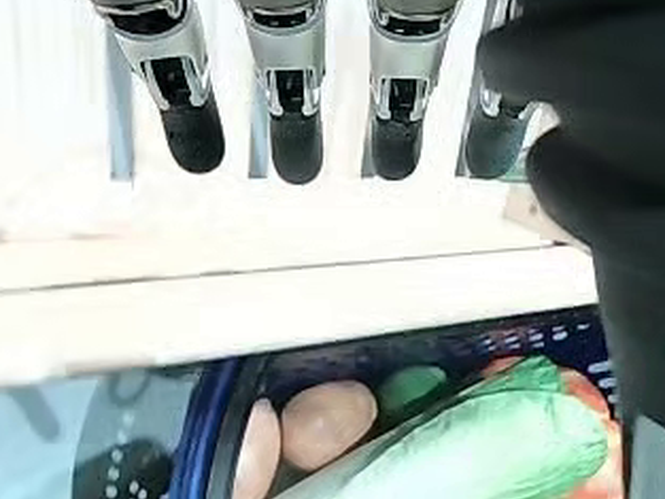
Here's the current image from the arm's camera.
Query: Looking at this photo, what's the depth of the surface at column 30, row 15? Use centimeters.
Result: I'd say 29.4 centimeters.
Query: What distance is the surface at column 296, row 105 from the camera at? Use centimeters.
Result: Somewhere near 17.6 centimeters.
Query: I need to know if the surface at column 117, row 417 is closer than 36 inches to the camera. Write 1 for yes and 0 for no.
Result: 1
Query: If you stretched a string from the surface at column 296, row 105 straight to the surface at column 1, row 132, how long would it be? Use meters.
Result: Estimated: 0.188 meters.
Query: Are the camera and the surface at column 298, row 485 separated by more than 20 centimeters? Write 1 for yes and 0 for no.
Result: 1
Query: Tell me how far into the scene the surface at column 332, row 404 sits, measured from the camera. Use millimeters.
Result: It's about 483 millimeters away.
